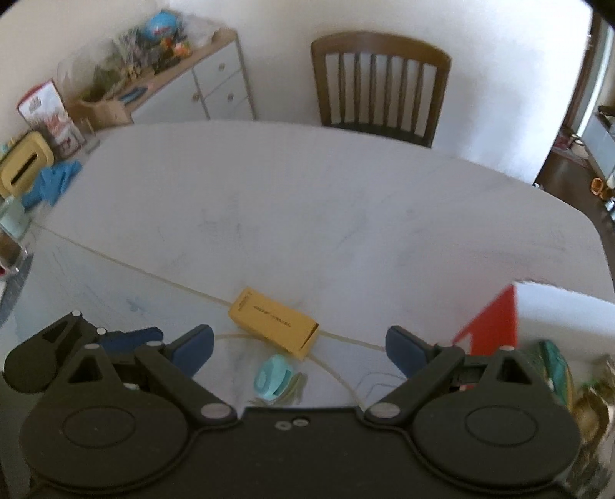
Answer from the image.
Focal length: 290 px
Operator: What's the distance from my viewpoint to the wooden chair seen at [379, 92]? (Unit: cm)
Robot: 86.5 cm
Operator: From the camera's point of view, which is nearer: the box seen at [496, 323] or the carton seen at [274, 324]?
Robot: the box
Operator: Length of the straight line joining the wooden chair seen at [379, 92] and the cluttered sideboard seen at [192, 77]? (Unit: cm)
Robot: 63.9 cm
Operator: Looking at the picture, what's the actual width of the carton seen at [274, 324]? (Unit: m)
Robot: 0.033 m
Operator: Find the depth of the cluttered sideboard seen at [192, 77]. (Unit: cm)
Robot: 72.5 cm
